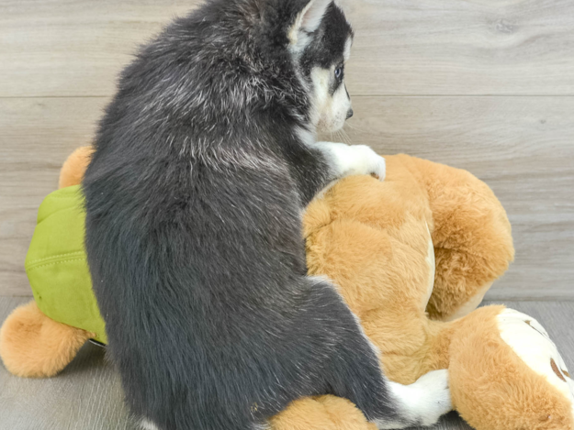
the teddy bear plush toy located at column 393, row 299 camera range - 622 mm
